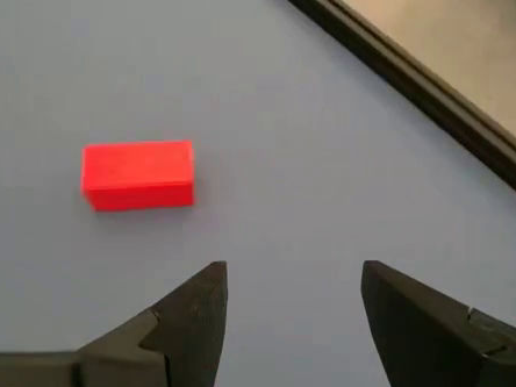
Checking: how far is the block at (137, 174) from my camera right now, in inches?
8.3 inches
Estimate the physical length of the block at (137, 174) from the picture. (in inches)
2.4 inches
Do you know how wide the block at (137, 174) is, in inches?
1.5 inches
